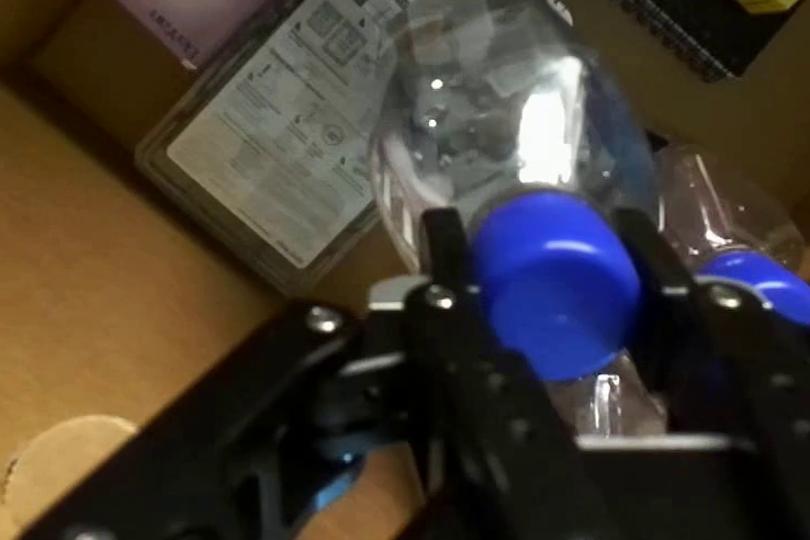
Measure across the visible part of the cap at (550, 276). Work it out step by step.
Actual span ≈ 3.5 cm
Endpoints: (506, 202), (604, 365)
Apparent span = √((604 − 506)² + (365 − 202)²) = 190 px
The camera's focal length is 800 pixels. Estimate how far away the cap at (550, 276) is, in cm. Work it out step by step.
Depth = focal length × actual span / apparent span = 800 × 3.5 / 190 = 14.7 cm
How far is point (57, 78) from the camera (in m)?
0.352
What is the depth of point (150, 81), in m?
0.354
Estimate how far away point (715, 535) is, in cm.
8.3
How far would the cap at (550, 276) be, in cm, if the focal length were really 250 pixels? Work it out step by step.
Depth = focal length × actual span / apparent span = 250 × 3.5 / 190 = 4.6 cm
